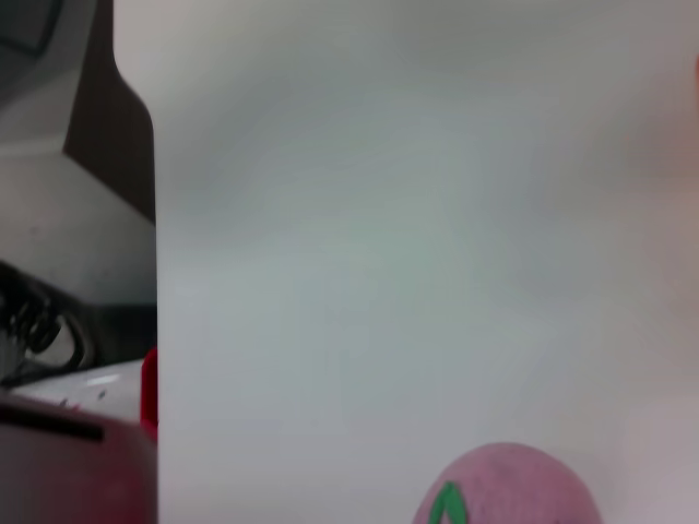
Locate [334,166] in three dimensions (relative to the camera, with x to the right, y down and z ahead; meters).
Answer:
(-0.011, -0.048, 0.326)

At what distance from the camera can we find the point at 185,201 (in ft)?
1.127

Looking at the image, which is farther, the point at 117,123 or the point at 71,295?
the point at 71,295

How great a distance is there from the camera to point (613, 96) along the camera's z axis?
300mm

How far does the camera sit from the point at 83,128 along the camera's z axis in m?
0.702

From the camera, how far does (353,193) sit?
1.046 feet

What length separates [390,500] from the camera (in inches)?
10.58

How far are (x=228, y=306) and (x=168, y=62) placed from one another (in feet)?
0.505

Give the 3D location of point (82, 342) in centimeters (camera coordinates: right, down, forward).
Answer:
(-44.3, 12.7, 107.6)

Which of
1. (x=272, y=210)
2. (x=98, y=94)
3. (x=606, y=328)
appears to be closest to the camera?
(x=606, y=328)

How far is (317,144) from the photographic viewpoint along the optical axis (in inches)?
13.12

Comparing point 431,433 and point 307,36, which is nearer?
point 431,433

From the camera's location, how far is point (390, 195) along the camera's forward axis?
1.027ft

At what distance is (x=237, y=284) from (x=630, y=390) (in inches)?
7.05

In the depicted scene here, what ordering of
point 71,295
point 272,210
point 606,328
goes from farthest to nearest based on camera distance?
point 71,295, point 272,210, point 606,328

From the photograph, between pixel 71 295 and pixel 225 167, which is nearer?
pixel 225 167

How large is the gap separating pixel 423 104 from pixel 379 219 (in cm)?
6.3

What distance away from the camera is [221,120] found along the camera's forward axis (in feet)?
1.162

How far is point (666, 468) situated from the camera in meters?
0.248

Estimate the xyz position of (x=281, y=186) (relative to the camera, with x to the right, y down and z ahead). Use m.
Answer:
(-0.038, -0.039, 0.331)

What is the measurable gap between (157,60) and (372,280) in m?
0.189

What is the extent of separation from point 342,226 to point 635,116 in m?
0.139

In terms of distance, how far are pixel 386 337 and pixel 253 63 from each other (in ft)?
0.563
